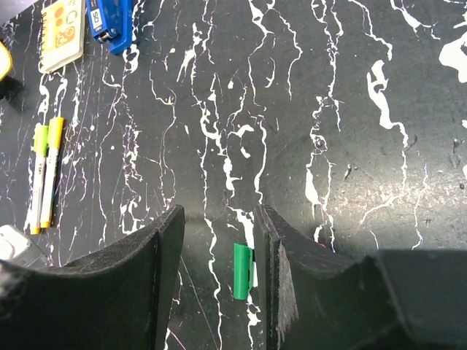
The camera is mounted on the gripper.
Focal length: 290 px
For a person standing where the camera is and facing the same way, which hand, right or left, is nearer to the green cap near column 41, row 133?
left
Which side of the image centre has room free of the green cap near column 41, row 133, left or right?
right
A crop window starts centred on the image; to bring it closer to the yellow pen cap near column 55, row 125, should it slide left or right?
left
